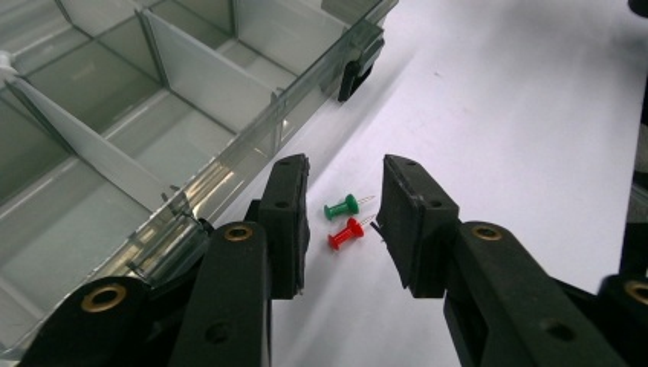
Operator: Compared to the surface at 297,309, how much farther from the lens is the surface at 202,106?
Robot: The camera's distance to the surface at 202,106 is greater than its distance to the surface at 297,309 by 0.028 m.
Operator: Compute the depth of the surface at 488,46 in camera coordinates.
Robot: The surface at 488,46 lies at roughly 0.218 m from the camera.
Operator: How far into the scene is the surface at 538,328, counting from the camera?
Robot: The camera is separated from the surface at 538,328 by 0.049 m.
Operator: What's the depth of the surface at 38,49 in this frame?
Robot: In camera coordinates, the surface at 38,49 has a depth of 0.155 m.
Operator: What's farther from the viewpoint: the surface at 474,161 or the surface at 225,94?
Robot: As for the surface at 474,161 and the surface at 225,94, the farther away is the surface at 474,161.
